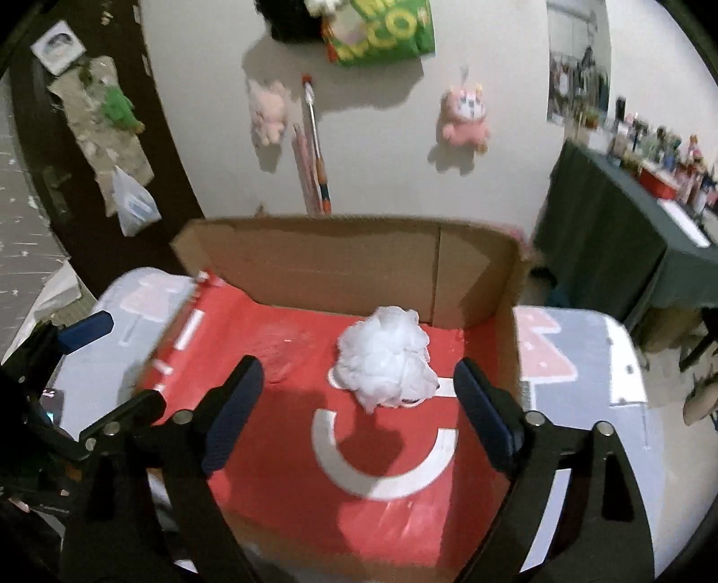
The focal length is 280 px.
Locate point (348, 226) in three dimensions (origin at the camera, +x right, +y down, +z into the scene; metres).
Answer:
(-0.007, -0.053, 0.238)

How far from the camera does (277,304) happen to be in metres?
0.354

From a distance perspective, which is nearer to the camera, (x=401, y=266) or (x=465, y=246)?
(x=465, y=246)

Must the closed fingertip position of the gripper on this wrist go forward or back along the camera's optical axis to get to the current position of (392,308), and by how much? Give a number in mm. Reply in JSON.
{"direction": "forward", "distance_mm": 117}

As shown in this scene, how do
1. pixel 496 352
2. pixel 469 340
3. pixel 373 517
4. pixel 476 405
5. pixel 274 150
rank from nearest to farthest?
pixel 476 405
pixel 373 517
pixel 496 352
pixel 469 340
pixel 274 150

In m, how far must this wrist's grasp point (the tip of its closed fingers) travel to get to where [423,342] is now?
0.128

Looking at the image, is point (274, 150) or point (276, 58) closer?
point (276, 58)

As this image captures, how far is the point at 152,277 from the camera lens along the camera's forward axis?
45.2 centimetres

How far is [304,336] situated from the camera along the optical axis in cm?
31.7

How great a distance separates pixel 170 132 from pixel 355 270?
59.43 inches

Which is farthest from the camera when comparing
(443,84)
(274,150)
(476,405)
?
(274,150)

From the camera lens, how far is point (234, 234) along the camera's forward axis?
0.279 meters

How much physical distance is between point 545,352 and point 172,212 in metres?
1.617

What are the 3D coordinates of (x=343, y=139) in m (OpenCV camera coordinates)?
(-0.056, -0.595, 1.008)

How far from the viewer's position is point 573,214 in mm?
749

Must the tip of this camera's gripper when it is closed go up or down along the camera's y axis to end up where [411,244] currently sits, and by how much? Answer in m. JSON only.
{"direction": "up", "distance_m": 0.073}

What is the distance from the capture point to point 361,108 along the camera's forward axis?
89.4 centimetres

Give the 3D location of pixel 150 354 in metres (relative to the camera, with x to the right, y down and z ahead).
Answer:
(-0.231, 0.076, 0.240)

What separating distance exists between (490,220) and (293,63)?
1060mm

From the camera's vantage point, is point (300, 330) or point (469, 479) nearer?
point (469, 479)

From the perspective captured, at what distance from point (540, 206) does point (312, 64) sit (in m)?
1.102

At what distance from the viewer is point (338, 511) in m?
0.179

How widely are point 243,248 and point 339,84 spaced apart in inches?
35.31

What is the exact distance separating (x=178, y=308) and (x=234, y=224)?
0.126 m

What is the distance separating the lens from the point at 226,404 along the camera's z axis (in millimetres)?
79

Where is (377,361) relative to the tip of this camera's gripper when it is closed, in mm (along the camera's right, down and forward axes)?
(16, 26, 96)

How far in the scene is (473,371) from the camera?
3.85 inches
